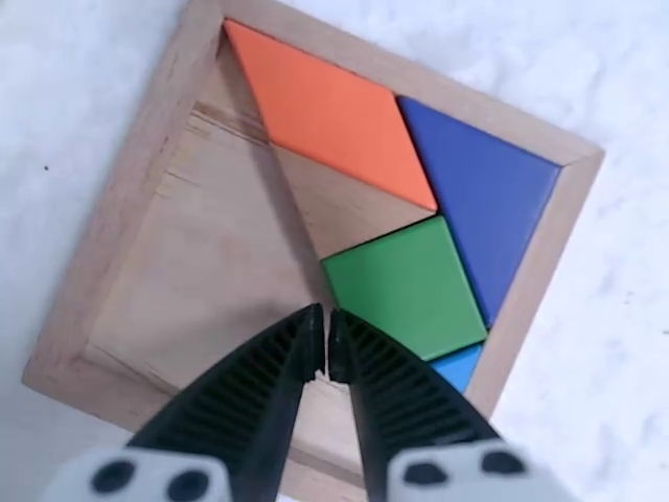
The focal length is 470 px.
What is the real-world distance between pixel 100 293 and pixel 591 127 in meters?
0.146

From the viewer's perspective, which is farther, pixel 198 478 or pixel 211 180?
pixel 211 180

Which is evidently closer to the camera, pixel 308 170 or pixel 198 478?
pixel 198 478

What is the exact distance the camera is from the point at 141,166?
5.10 inches

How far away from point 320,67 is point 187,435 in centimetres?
9.4

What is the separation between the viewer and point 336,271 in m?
0.128

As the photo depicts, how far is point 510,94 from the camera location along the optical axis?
5.33 inches

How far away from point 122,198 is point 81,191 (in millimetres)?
15

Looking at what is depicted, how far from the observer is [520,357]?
139 mm

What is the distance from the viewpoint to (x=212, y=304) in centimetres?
13.5

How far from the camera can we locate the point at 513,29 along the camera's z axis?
0.135 m

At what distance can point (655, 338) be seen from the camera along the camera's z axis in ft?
0.459

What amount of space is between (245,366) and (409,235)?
0.055m

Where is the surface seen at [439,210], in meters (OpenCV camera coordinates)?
(0.030, -0.009, 0.128)

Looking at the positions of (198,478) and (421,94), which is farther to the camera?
(421,94)

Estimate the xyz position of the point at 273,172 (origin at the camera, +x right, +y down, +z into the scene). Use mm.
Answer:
(-16, -20, 133)

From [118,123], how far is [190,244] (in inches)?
1.55

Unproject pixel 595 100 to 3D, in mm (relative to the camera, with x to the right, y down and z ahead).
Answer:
(76, -41, 136)

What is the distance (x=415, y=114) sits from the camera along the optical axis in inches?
4.99

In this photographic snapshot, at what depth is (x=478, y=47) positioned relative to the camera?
0.135 m

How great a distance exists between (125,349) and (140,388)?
12mm
